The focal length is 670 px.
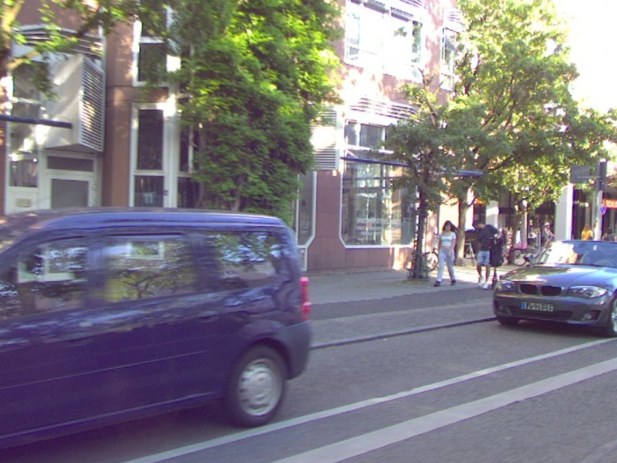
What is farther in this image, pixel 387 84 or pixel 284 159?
pixel 387 84

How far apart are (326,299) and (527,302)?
3.86m

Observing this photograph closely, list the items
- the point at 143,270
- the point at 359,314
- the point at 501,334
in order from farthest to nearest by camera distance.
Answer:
1. the point at 359,314
2. the point at 501,334
3. the point at 143,270

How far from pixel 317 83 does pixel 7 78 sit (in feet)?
22.3

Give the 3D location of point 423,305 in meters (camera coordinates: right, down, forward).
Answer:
(1.97, 1.24, 12.20)

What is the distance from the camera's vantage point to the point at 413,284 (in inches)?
650

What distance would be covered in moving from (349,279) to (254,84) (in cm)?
575

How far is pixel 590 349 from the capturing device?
8858mm

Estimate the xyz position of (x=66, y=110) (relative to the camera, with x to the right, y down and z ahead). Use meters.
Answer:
(-4.58, -2.21, 12.23)

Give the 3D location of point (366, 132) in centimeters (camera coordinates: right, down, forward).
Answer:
(200, -343, 2461)

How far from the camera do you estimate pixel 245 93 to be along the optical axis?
1411 cm

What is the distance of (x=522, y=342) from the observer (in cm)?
928

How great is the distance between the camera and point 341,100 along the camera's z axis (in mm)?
15812

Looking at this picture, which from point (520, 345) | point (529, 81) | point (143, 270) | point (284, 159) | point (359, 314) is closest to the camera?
point (143, 270)

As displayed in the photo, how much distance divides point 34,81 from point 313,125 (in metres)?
8.04

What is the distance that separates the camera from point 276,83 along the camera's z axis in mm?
14331

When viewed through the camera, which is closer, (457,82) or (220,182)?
(220,182)

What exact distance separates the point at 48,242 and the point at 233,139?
30.7 ft

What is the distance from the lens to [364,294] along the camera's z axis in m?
13.9

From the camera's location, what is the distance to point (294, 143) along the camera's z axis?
49.2ft

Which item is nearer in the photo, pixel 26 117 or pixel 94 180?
pixel 26 117

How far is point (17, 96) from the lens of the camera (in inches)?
526

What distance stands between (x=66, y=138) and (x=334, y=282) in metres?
7.16
